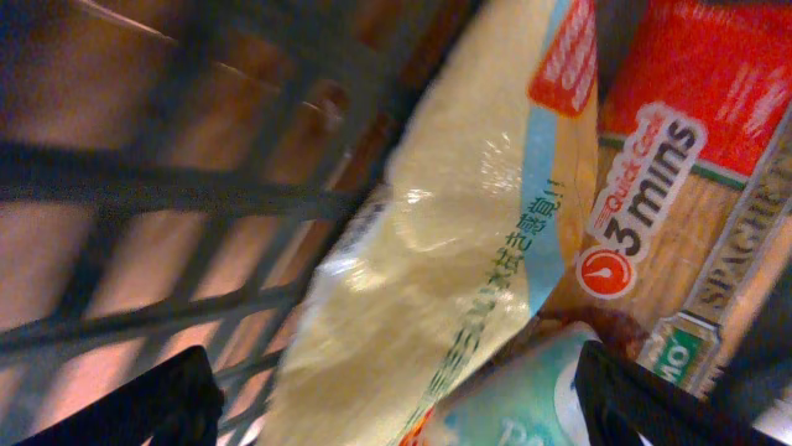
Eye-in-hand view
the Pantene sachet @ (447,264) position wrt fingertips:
right 2cm / up 1cm / forward 3cm
